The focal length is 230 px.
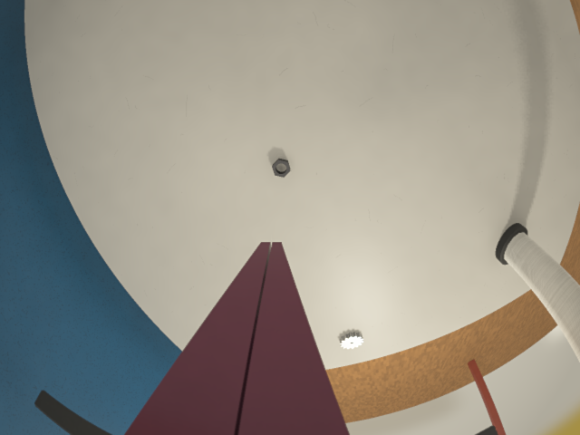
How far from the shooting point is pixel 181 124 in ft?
0.823

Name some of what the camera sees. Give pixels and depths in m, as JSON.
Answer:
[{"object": "gear", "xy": [351, 340], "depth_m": 0.420}, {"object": "nut", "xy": [280, 173], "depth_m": 0.272}]

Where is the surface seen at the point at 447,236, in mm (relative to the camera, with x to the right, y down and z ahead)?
(255, 30, 319)

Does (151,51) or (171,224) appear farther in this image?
(171,224)

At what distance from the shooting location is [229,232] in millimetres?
320

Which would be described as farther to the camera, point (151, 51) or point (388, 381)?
point (388, 381)

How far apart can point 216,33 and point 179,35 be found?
0.048 metres

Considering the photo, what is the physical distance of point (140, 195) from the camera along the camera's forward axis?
294 mm

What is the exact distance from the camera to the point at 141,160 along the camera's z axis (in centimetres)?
27.1

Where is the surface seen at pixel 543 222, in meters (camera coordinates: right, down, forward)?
(0.574, 0.011, 0.303)

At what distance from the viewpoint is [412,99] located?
231 mm

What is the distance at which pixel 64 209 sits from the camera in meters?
0.361

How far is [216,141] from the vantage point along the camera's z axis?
0.262 meters

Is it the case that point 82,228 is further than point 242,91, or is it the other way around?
point 82,228

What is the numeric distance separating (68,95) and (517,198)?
788 millimetres

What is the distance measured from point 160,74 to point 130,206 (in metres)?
0.199

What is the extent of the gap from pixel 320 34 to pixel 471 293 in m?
0.551

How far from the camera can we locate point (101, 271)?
0.434 metres
